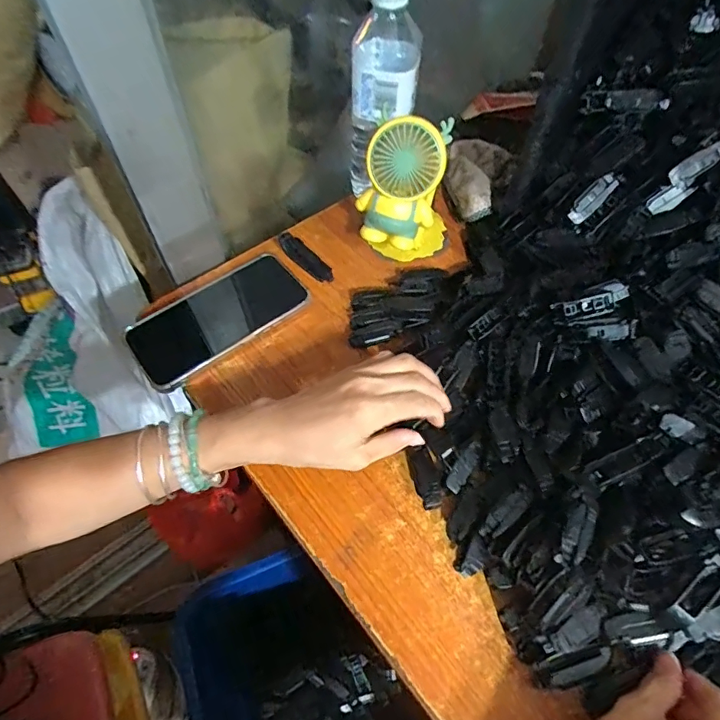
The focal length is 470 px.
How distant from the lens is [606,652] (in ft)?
0.987

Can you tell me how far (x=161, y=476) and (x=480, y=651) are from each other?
0.250m

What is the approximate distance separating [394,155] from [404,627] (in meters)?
0.365

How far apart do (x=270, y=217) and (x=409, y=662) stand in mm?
616

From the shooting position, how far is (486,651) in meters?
0.314

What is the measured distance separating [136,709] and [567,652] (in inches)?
18.73

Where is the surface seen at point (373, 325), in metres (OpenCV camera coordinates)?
(0.013, -0.033, 0.438)

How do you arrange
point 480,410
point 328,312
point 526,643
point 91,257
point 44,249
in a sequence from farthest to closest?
point 91,257
point 44,249
point 328,312
point 480,410
point 526,643

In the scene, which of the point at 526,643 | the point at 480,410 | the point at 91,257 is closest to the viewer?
the point at 526,643

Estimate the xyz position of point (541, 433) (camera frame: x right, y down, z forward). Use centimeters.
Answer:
(14.0, 5.7, 36.0)

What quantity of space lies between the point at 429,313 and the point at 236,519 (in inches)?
23.68

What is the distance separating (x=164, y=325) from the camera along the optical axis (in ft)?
1.471

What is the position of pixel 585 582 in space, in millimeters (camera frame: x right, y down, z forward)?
(142, 140, 295)

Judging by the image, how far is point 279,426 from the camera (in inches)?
12.53

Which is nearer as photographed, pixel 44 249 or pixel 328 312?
pixel 328 312

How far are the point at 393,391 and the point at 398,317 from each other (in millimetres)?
133

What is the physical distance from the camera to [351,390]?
310 millimetres

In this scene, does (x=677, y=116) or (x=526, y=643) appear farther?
(x=677, y=116)

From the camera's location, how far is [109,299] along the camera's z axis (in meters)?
0.628

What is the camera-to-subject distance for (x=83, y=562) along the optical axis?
33.47 inches

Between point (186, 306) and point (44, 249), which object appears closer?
point (186, 306)

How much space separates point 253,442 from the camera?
12.63 inches

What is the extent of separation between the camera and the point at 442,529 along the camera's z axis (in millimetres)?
358
